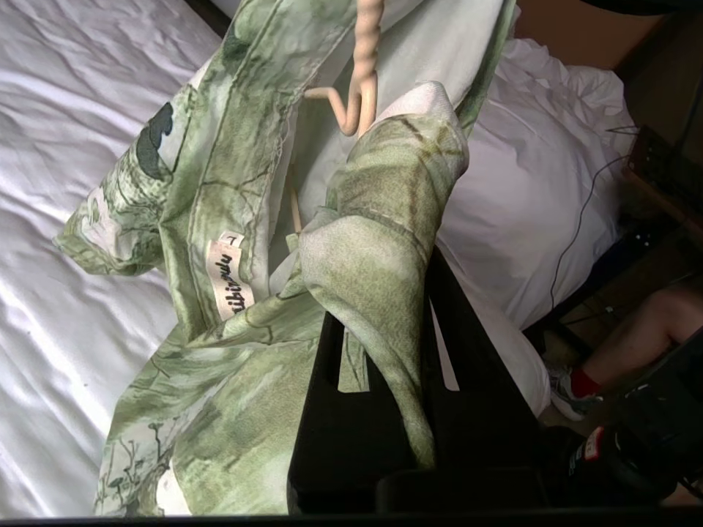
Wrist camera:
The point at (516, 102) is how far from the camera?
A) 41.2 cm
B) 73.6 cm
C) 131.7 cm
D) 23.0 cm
C
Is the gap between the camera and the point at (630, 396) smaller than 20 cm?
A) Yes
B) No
B
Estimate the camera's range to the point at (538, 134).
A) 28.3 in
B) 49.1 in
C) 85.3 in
B
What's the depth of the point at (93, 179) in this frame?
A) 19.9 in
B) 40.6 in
A
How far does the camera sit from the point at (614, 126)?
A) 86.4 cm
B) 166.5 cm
B
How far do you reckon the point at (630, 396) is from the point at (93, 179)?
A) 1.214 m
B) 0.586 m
B
